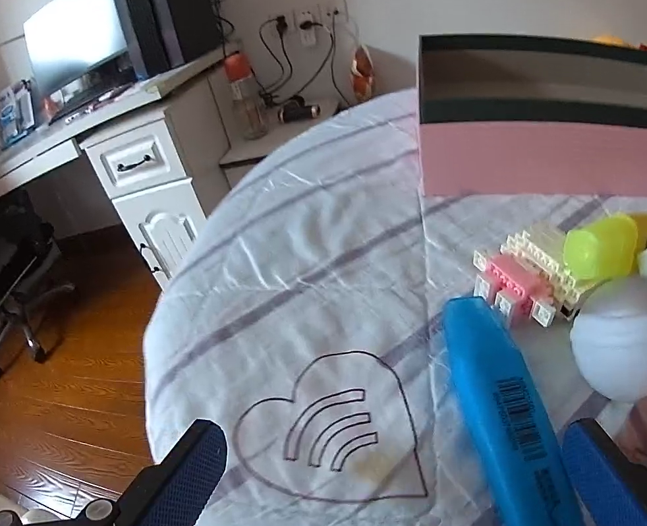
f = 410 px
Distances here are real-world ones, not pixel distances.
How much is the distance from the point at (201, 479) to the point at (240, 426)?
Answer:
47mm
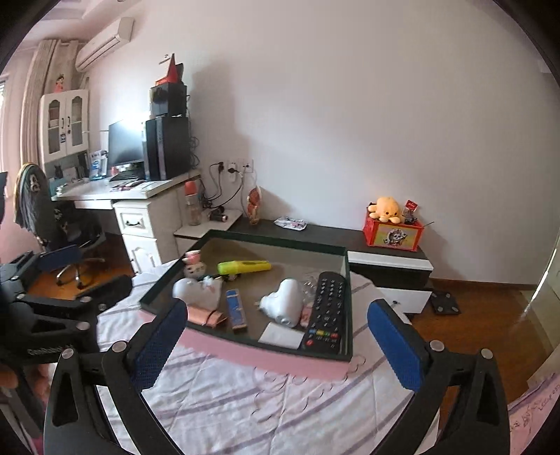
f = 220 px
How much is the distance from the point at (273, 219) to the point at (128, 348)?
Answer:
1351mm
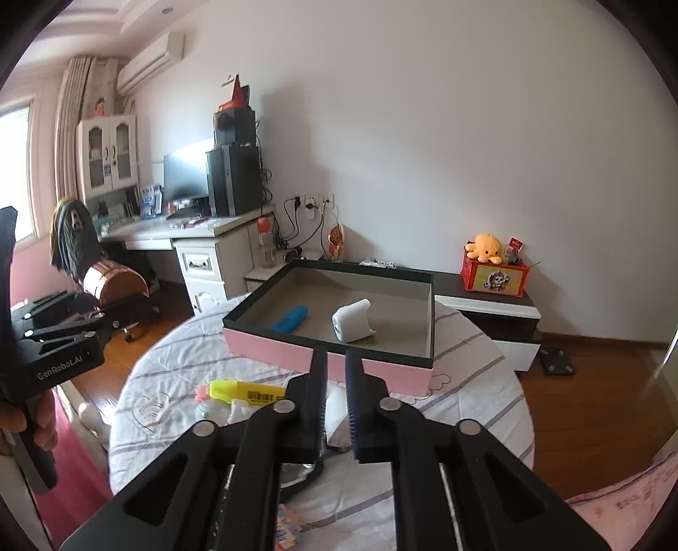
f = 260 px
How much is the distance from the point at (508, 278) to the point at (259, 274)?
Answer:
1237mm
